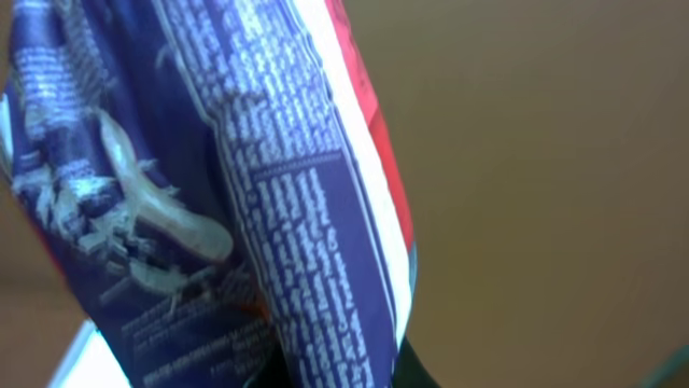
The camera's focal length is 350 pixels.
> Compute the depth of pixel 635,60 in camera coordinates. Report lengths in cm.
about 35.4 centimetres
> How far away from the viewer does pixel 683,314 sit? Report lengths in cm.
about 52.0 centimetres
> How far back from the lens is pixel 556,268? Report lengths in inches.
about 18.3 inches
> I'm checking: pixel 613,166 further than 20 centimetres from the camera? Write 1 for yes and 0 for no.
1
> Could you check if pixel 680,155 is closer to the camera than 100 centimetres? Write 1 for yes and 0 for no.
1
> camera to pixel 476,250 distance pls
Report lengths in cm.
about 44.3 centimetres
